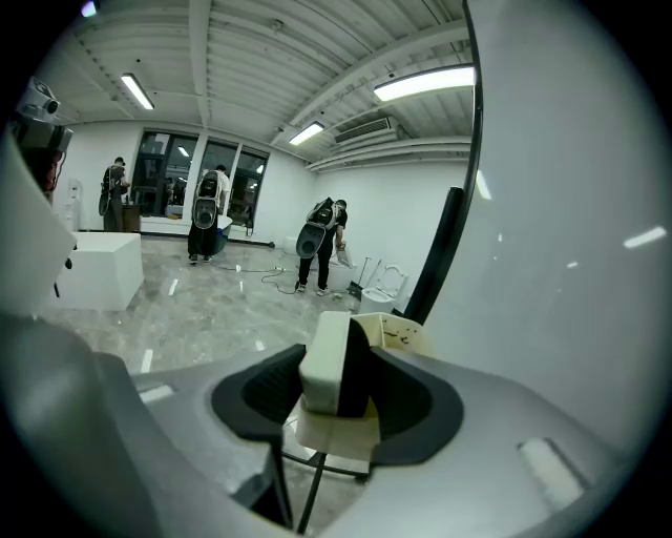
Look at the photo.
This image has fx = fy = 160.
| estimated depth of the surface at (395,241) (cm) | 253 |
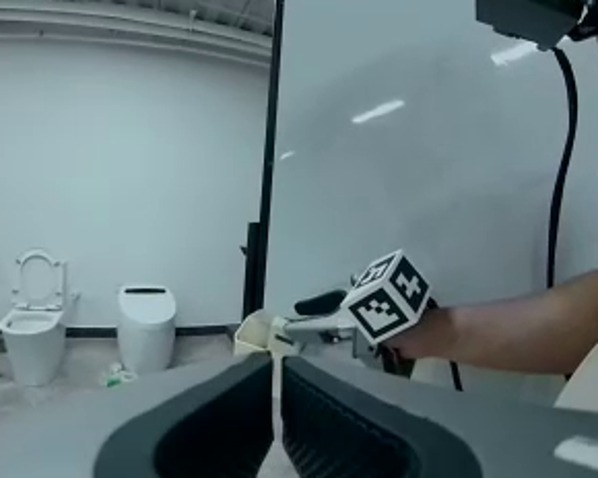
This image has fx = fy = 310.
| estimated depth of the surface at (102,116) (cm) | 216 |
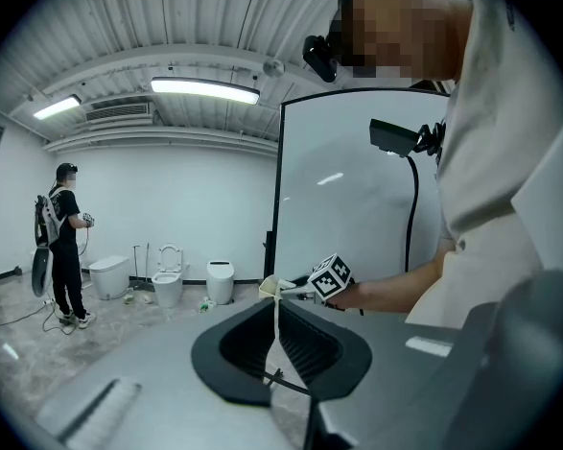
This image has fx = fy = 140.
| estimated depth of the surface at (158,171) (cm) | 200 |
